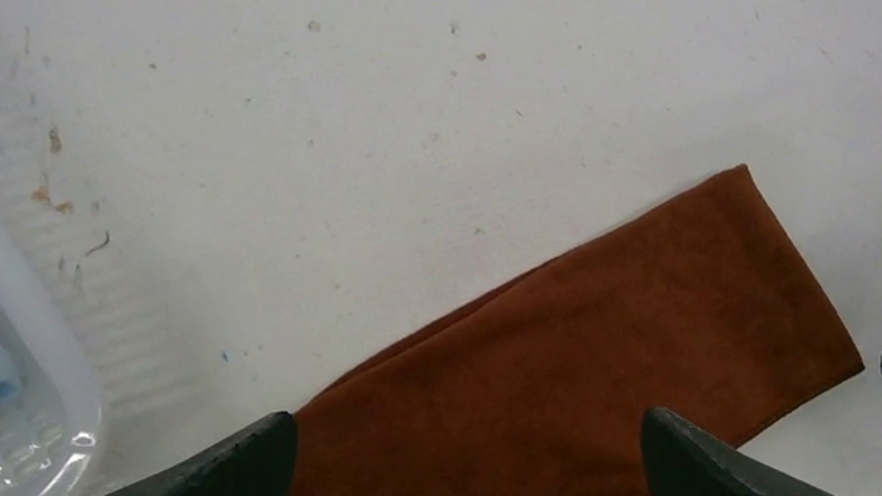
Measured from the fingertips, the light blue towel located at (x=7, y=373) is 9.5 in away.
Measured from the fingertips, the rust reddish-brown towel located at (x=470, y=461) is 7.0 in away.
